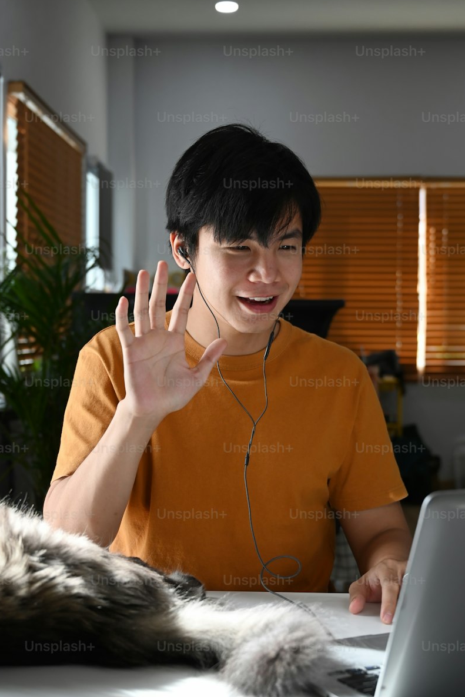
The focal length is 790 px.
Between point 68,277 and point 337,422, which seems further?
point 68,277

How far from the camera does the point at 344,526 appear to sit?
4.68 feet

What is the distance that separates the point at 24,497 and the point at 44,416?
0.61m

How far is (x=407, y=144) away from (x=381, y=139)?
7.6 inches

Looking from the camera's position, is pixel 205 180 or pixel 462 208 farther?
pixel 462 208

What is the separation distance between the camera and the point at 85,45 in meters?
4.86

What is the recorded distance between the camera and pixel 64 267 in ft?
8.65

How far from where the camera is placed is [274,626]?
2.54ft

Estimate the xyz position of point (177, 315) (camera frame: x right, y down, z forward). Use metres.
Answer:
(-0.09, -0.05, 1.26)

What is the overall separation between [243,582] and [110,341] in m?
0.47

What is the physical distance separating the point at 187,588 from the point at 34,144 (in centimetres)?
309

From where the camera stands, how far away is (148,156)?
19.0 ft

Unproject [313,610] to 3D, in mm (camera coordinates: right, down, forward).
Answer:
(103, 336, 1019)

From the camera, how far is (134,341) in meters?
1.18

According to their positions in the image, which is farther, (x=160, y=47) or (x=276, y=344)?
(x=160, y=47)

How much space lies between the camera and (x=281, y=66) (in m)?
5.75

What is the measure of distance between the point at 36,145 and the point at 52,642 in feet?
10.7

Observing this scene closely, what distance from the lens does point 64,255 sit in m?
2.65

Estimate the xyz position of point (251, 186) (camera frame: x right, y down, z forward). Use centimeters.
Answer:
(3, -27, 133)

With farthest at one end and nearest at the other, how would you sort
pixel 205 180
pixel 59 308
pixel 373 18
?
pixel 373 18 > pixel 59 308 > pixel 205 180

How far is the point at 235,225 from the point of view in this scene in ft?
4.35

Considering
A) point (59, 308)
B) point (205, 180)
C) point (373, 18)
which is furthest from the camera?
point (373, 18)

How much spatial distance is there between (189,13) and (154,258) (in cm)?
167
